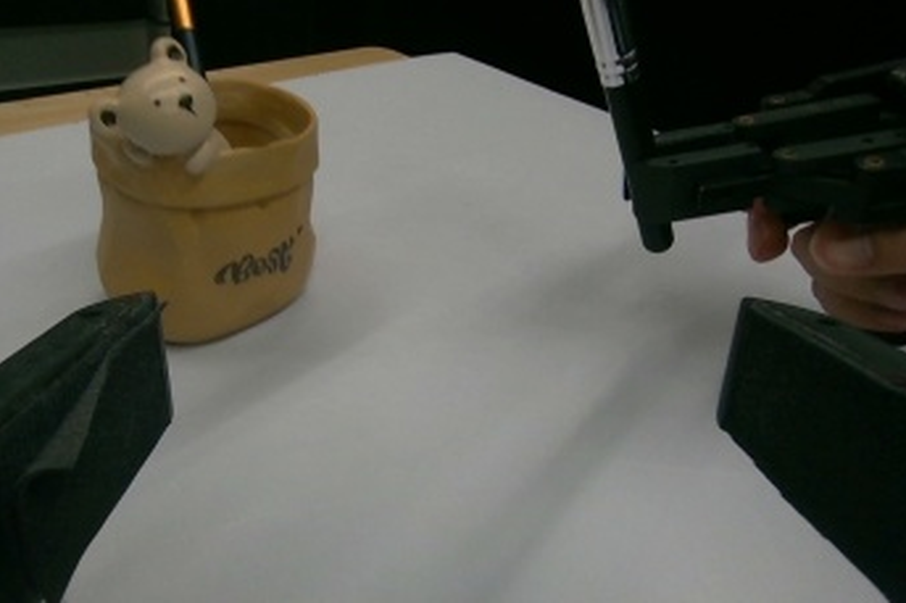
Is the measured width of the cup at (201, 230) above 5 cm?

Yes

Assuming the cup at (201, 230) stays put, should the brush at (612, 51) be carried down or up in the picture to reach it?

down

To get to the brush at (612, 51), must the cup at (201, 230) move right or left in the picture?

right

